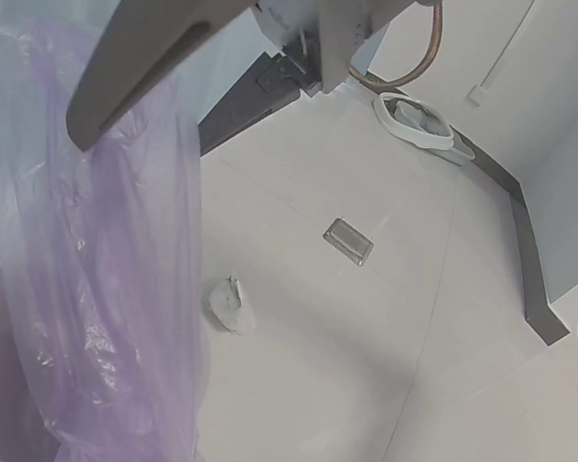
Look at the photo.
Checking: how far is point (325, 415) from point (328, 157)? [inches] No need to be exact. 34 in
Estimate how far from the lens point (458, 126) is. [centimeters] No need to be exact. 194 cm
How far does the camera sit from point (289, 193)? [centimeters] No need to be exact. 95 cm
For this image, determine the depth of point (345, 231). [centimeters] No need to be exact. 94 cm
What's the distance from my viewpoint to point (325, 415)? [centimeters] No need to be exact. 54 cm
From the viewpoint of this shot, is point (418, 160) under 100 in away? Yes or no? Yes
